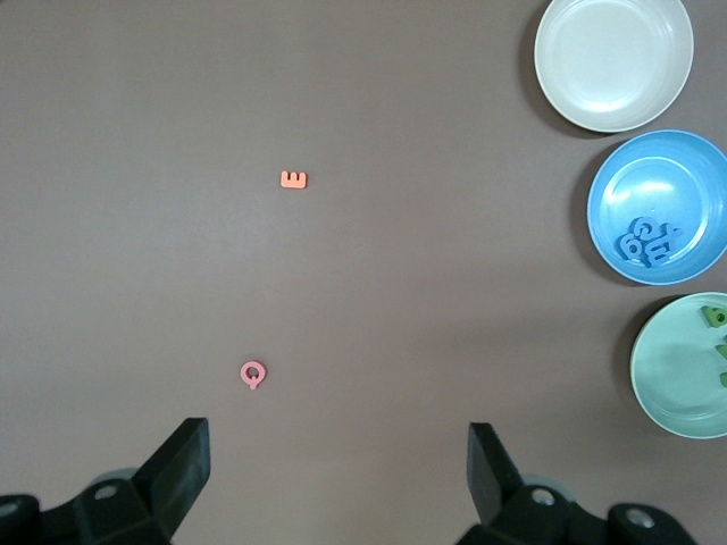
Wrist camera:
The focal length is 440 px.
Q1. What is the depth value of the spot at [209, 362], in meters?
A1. ~0.601 m

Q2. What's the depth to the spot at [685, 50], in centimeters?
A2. ~54.8 cm

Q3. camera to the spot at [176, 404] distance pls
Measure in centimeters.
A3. ~60.6 cm

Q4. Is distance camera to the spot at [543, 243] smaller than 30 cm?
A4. no

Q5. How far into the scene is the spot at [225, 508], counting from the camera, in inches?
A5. ~24.4 in

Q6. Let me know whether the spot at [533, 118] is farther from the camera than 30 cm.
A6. yes

